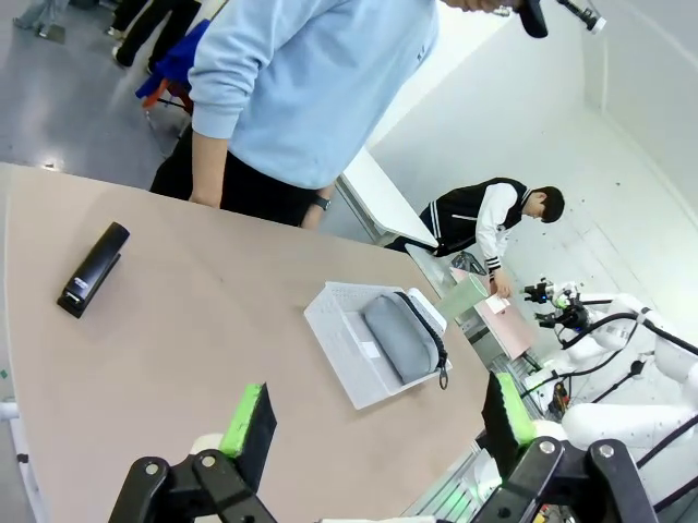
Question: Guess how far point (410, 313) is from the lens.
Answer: ~78.4 cm

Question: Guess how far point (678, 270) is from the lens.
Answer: ~236.3 cm

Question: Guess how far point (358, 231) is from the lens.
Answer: ~162.3 cm

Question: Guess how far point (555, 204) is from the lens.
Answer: ~192.5 cm

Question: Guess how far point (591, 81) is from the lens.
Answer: ~259.3 cm

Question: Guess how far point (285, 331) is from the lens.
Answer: ~60.7 cm

